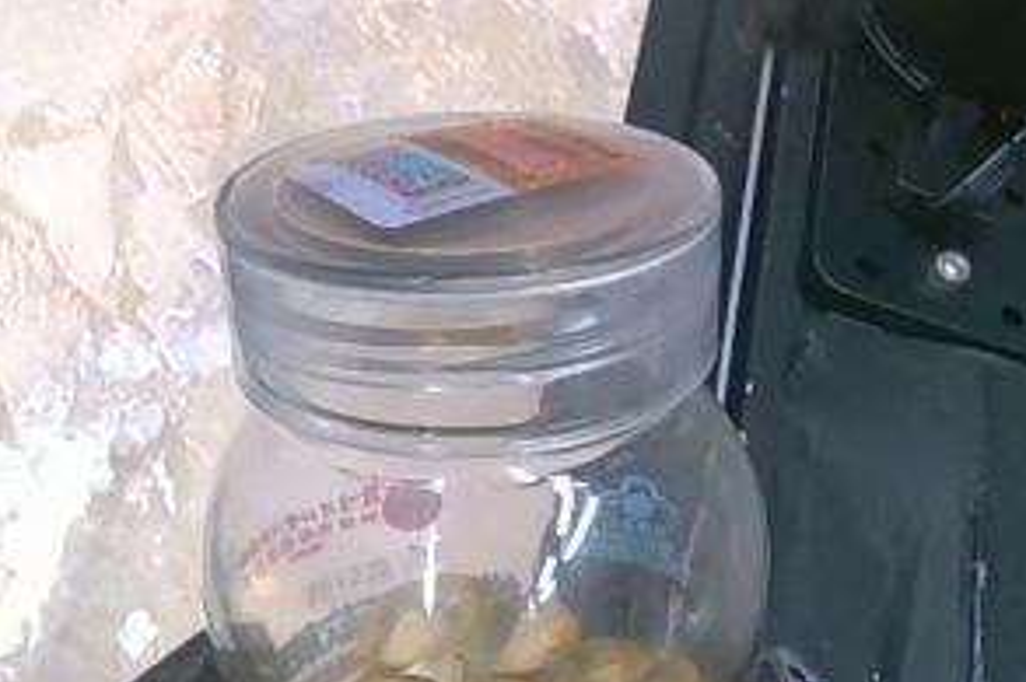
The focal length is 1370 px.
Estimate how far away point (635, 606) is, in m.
0.107
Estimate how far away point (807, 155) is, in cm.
36.4
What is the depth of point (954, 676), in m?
0.300
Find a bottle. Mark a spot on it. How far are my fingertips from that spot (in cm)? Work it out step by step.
Where the fingertips would meet: pixel (500, 677), depth ≈ 14.8 cm
Bottle: pixel (488, 571), depth ≈ 10.3 cm
Ahead = object depth - fingertip depth = 10.3 - 14.8 = -4.5 cm
Right of the fingertips ≈ 0.2 cm
Down from the fingertips ≈ -1.5 cm
Straight-line distance = √(ahead² + right² + down²) = √((-4.5)² + 0.2² + (-1.5)²) = 4.7 cm
